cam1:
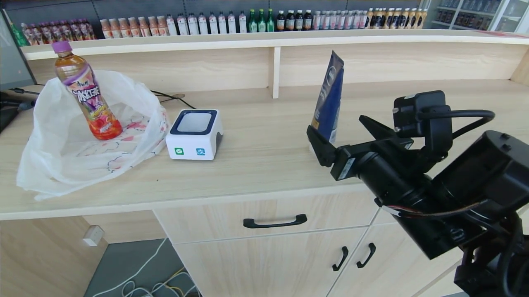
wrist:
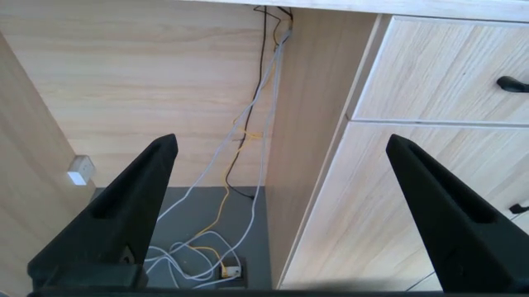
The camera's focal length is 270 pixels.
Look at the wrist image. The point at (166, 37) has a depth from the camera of 0.717 meters.
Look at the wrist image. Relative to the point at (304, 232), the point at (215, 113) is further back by 0.343 meters.
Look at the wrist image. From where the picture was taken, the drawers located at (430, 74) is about 0.322 meters away.
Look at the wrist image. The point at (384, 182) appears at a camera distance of 0.445 meters.
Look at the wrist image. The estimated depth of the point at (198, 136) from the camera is 0.975 meters.
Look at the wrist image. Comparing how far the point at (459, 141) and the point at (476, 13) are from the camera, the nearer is the point at (476, 13).
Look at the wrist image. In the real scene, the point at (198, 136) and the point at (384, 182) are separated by 0.692 meters, point to point.
